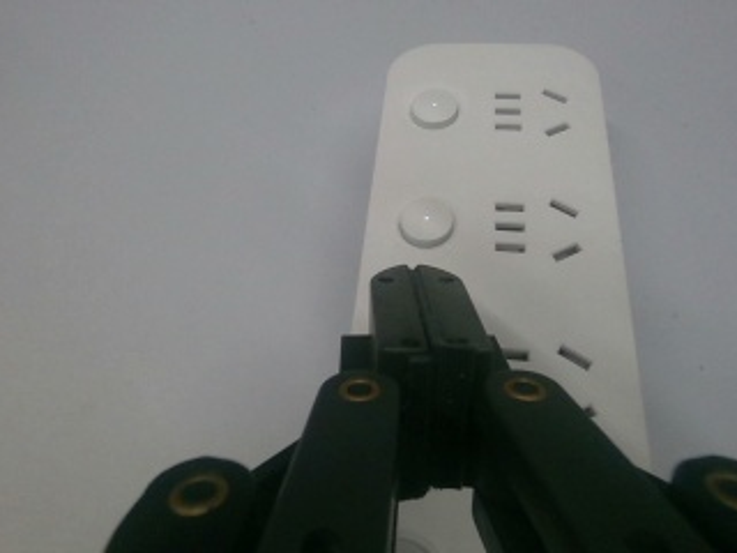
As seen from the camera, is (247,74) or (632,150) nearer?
(632,150)

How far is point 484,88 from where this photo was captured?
0.158 metres

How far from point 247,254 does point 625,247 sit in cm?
12.6

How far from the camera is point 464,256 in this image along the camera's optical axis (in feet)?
0.428

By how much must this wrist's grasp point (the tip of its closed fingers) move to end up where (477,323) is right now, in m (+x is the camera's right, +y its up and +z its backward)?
(0.010, -0.001, 0.034)

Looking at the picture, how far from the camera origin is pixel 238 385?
0.497 ft

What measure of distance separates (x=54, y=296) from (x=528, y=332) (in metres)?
0.156

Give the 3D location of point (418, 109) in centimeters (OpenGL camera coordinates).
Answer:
(1.5, 5.1, -15.4)

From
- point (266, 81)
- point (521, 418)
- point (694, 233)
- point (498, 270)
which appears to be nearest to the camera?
point (521, 418)

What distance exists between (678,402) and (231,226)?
151 mm

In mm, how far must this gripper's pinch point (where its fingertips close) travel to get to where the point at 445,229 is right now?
31

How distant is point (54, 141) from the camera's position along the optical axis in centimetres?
20.6

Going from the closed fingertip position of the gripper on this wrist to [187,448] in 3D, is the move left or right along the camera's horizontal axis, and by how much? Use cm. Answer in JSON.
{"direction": "left", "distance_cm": 5.9}

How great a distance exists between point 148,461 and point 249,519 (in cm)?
10.6

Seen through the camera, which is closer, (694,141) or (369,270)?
(369,270)

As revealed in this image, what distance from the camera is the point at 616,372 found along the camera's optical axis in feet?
0.372

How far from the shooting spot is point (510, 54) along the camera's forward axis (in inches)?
6.47

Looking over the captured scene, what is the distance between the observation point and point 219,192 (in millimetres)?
187

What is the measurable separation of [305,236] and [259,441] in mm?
70

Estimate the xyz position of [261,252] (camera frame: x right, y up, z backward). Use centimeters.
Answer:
(-3.7, 0.8, -17.3)

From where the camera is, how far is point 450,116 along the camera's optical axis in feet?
0.495

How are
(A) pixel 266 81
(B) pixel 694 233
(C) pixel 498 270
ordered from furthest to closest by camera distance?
(A) pixel 266 81 > (B) pixel 694 233 > (C) pixel 498 270

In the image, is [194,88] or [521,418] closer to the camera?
[521,418]

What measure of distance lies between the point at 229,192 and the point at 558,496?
0.162 metres

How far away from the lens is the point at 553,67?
0.160m

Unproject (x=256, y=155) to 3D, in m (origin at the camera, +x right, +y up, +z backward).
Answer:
(-0.044, 0.047, -0.194)

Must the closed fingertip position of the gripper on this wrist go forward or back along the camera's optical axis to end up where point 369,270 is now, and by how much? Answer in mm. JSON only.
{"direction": "forward", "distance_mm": 19}
